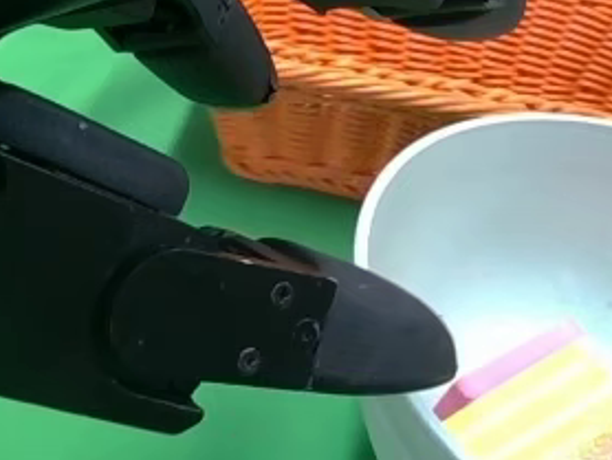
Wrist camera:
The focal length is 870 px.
### Give me the range from the camera to the spot at pixel x=520, y=122. Roughly is fine. Spell it out.
Twelve inches.

### Work out how far the spot at pixel x=175, y=141 is from the camera's viewpoint. Roughly is fine. Spell it out.
Seventeen inches.

### Estimate depth: the spot at pixel x=379, y=95. Roughly is fine. Spell it out.
Thirteen inches.

### Checking: how far is the spot at pixel x=487, y=353 from my camera right now? Roughly is fine. Spell it out.
Twelve inches.

### Check whether the spot at pixel x=304, y=225 lies at a greater depth than the spot at pixel x=540, y=36. True or false?
False.

